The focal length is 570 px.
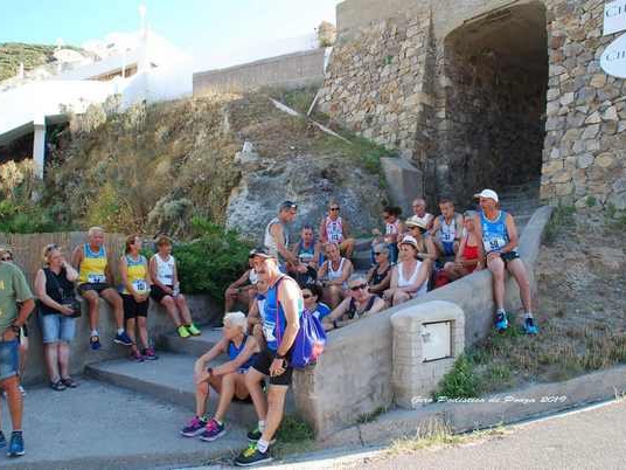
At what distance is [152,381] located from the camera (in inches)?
217

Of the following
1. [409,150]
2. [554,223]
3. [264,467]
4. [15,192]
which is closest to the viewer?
[264,467]

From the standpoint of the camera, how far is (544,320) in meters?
6.13

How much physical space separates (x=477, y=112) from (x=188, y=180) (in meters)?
6.66

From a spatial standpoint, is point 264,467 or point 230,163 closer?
point 264,467

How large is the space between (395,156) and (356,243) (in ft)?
10.7

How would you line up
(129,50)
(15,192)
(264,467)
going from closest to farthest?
(264,467)
(15,192)
(129,50)

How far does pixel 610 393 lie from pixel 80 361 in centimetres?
539

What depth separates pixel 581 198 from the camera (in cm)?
882

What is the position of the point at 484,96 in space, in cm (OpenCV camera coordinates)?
(385, -312, 1283)

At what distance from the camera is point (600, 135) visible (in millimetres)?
8696

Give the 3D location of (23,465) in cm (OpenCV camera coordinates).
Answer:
(-203, 162, 393)

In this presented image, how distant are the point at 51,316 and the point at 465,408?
4.15 metres

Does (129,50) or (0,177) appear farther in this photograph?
(129,50)

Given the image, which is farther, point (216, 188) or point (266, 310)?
point (216, 188)

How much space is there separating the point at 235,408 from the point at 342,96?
1008cm

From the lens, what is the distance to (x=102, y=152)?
1773 cm

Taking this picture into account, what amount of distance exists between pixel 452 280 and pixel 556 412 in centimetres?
201

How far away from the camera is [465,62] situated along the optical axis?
1237 centimetres

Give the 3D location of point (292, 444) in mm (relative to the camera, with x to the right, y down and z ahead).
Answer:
(-153, 1558, 4197)

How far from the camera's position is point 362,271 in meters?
8.40

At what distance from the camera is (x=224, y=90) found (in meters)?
17.1

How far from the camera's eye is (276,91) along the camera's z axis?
52.6ft
